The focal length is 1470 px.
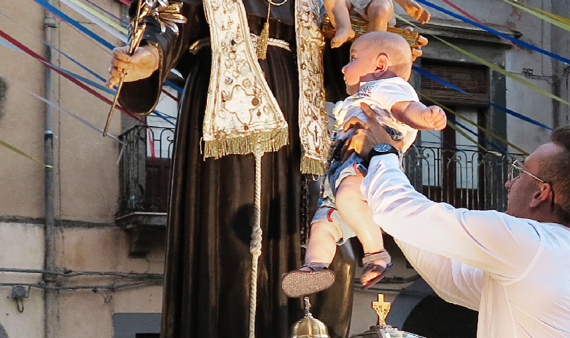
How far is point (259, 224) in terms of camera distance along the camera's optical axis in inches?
170

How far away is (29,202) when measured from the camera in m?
15.4

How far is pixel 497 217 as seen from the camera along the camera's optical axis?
10.7ft

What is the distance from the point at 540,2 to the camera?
18972 mm

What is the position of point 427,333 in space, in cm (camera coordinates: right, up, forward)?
(178, -206, 1829)

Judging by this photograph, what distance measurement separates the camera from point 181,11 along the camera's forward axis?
4.31 meters

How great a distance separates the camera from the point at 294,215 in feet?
14.5

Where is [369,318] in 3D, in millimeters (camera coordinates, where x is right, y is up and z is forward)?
(976, -1725, 16874)

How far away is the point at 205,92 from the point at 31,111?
11269mm

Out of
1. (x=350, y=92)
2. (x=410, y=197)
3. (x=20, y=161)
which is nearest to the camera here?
(x=410, y=197)

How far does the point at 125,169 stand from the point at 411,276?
3768 millimetres

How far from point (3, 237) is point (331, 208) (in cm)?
1172

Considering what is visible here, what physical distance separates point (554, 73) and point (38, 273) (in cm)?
736

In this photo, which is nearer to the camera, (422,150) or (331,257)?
(331,257)

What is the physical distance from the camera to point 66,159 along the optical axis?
50.9 ft

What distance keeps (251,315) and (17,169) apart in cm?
1143

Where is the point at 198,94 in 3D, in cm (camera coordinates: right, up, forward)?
(-26, 22, 442)

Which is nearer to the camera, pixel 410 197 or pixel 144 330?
pixel 410 197

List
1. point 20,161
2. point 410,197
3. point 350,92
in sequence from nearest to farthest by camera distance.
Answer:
point 410,197 < point 350,92 < point 20,161

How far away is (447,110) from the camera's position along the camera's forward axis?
16.7 m

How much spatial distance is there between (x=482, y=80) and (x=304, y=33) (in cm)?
1411

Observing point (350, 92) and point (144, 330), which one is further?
point (144, 330)

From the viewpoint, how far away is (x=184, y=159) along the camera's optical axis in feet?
14.5
